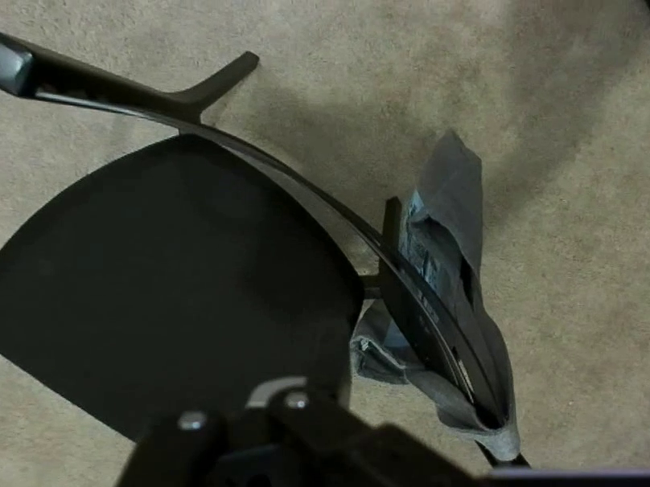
the chair seat, width
Use a full sentence. -> In reality, the chair seat is 0.392 meters wide.
So how far away from us is the grey cloth located at (440,229) in this picture? Use a full sentence. -> From where the picture was taken, the grey cloth located at (440,229) is about 0.669 meters away.
Report the point-to-point distance between the grey cloth located at (440,229) and the chair seat located at (168,293). Use a full sentence. -> The distance from the grey cloth located at (440,229) to the chair seat located at (168,293) is 0.379 meters.
